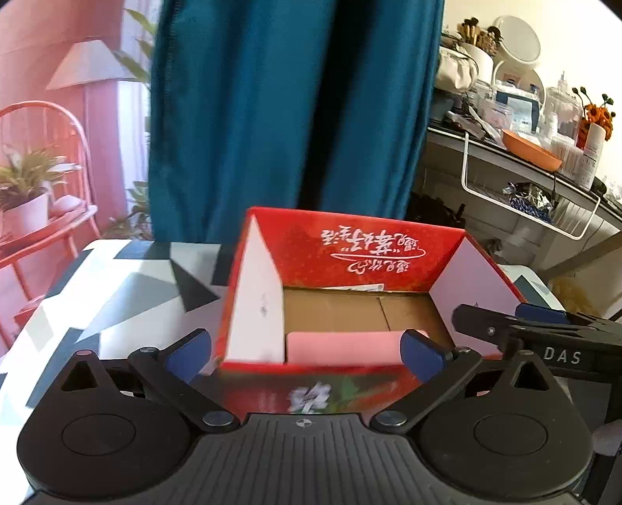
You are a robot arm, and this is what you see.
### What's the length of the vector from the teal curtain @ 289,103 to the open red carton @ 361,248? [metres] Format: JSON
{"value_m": 0.221}

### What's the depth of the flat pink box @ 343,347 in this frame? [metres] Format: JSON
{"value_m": 0.313}

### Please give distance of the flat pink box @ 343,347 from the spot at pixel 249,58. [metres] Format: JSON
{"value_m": 0.367}

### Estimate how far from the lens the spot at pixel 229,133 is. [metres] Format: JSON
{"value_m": 0.377}

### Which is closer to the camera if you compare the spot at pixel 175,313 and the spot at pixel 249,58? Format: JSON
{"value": "spot at pixel 249,58"}

